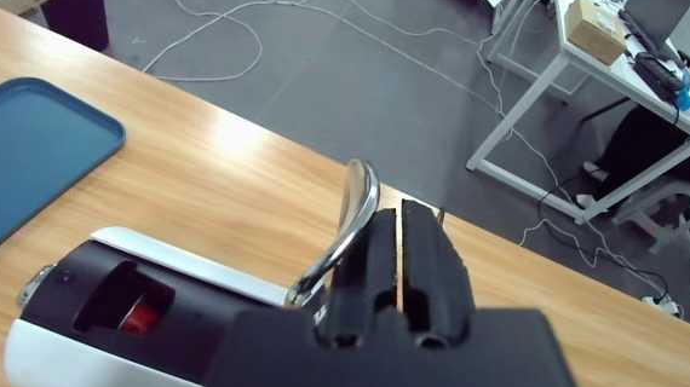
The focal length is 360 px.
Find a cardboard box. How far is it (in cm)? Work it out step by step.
Location: (594, 23)
Edge pixels: (567, 12), (625, 49)
Apparent span = √((625 − 567)² + (49 − 12)²) = 69 px
Real span ≈ 25.9 cm
Distance from the camera = focal length × real span / apparent span = 360 × 25.9 / 69 = 135.1 cm
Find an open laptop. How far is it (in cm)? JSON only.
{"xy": [659, 1], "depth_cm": 161.2}
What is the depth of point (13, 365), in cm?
16.5
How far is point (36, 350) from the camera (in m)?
0.165
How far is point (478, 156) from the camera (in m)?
1.858
